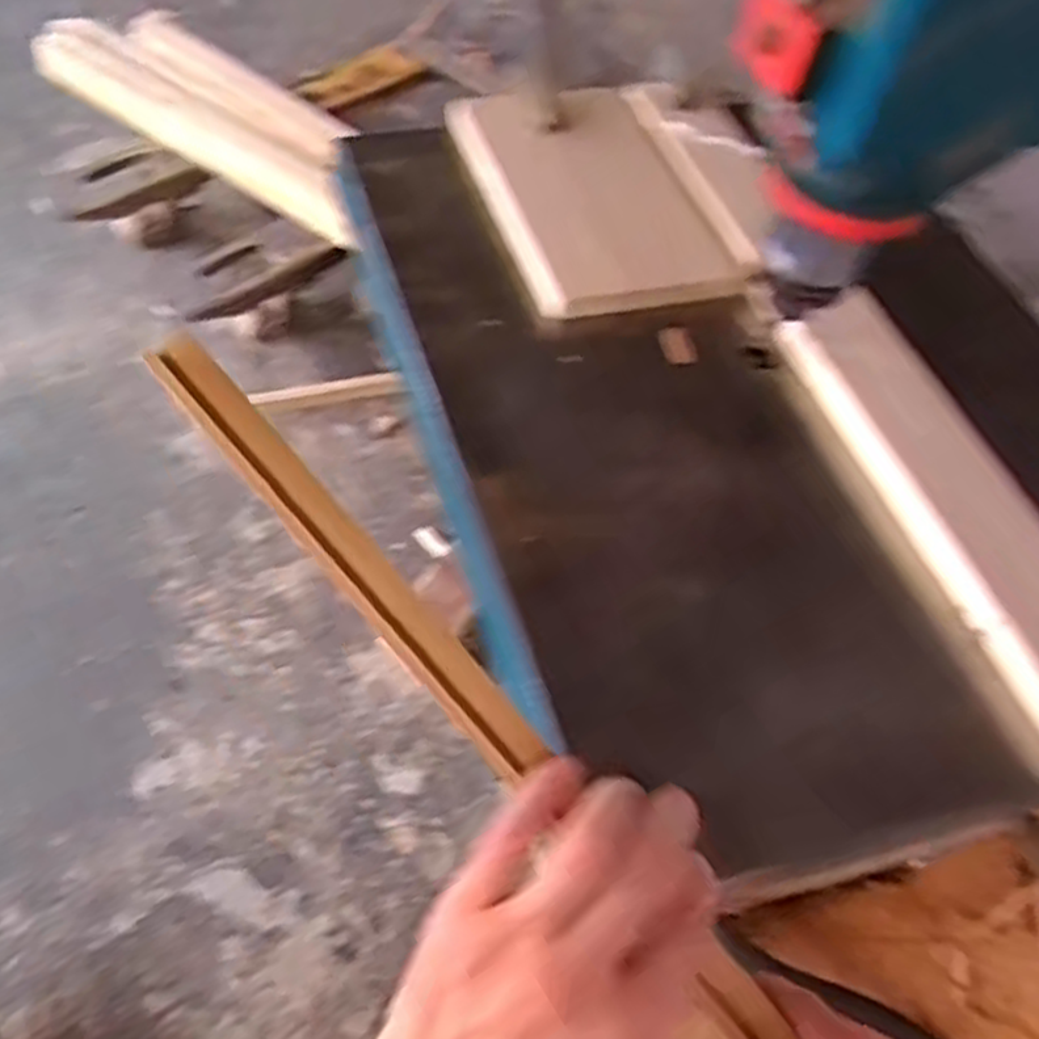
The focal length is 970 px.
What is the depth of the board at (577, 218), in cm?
96.5
